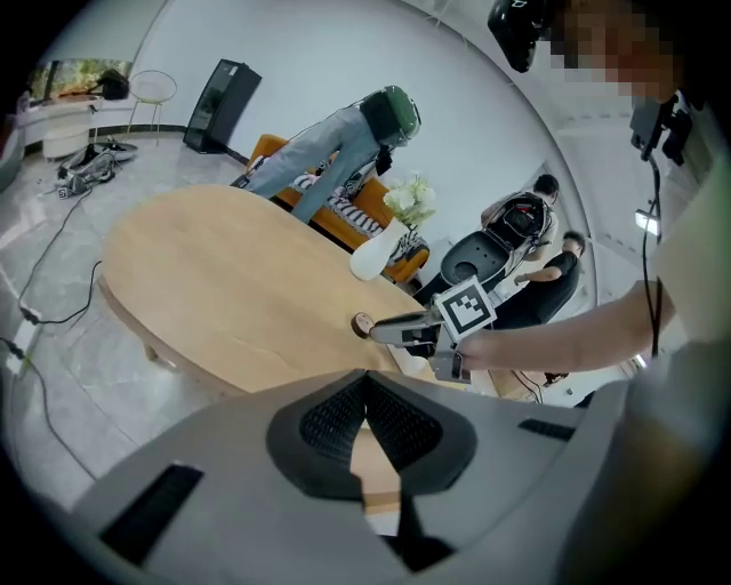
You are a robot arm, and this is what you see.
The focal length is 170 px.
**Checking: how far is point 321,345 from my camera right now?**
0.285 m

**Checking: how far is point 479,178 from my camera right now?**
1.525 m

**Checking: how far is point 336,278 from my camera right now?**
0.446 m

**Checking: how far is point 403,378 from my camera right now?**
0.095 m

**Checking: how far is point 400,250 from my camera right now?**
1.482 m

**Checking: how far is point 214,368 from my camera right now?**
0.158 m

